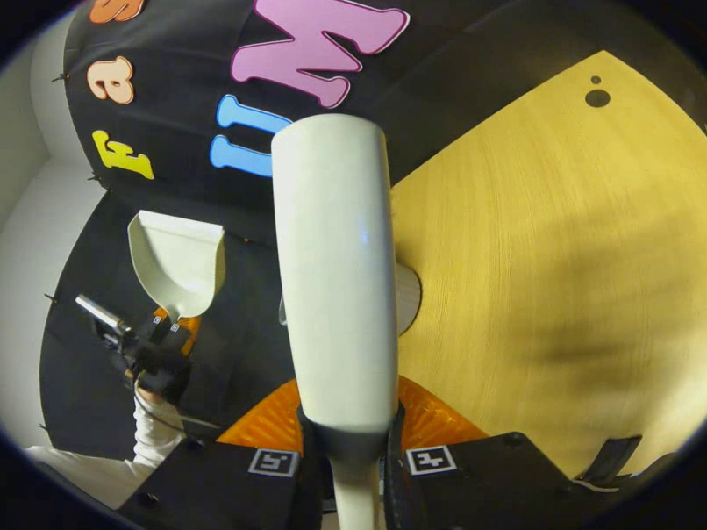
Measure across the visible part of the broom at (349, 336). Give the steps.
Physical span ≈ 3.6 cm
Edge pixels: (289, 341), (398, 333)
Apparent span = √((398 - 289)² + (341 - 333)²) = 109 px
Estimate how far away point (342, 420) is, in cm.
8.4
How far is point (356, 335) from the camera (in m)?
0.082
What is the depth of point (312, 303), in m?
0.082
